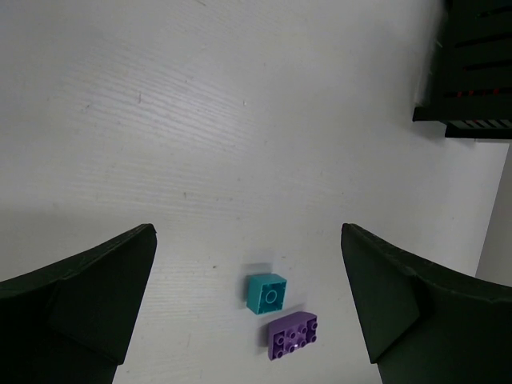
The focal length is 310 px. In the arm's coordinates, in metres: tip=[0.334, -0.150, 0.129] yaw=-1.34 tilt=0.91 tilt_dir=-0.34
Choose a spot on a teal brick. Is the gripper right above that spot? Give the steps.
Teal brick: pixel (267, 288)
Spot straight below the gripper: (165, 197)
Offset right in the picture ≈ 0.090 m
Offset up in the picture ≈ -0.095 m
Picture right, in the arm's axes = (cos(yaw), sin(yaw)) = (cos(-1.34), sin(-1.34)) = (0.229, -0.973)
Picture up, in the arm's axes = (-sin(yaw), cos(yaw)) = (0.973, 0.229)
Move = offset right · picture right + offset up · picture up = 0.090 · (0.229, -0.973) + (-0.095) · (0.973, 0.229) = (-0.072, -0.109) m
New position = tip + move = (0.334, -0.150) + (-0.072, -0.109) = (0.262, -0.259) m
Distance to move = √((-0.072)² + (-0.109)²) = 0.131 m
Lined up (within 0.02 m)? 0.131 ≥ 0.02, so no
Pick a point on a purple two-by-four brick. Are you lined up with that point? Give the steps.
Purple two-by-four brick: pixel (290, 332)
Spot straight below the gripper: (165, 197)
Offset right in the picture ≈ 0.119 m
Offset up in the picture ≈ -0.151 m
Picture right, in the arm's axes = (cos(yaw), sin(yaw)) = (cos(-1.34), sin(-1.34)) = (0.229, -0.973)
Picture up, in the arm's axes = (-sin(yaw), cos(yaw)) = (0.973, 0.229)
Move = offset right · picture right + offset up · picture up = 0.119 · (0.229, -0.973) + (-0.151) · (0.973, 0.229) = (-0.120, -0.150) m
New position = tip + move = (0.334, -0.150) + (-0.120, -0.150) = (0.214, -0.300) m
Distance to move = √((-0.120)² + (-0.150)²) = 0.192 m
Lined up (within 0.02 m)? 0.192 ≥ 0.02, so no
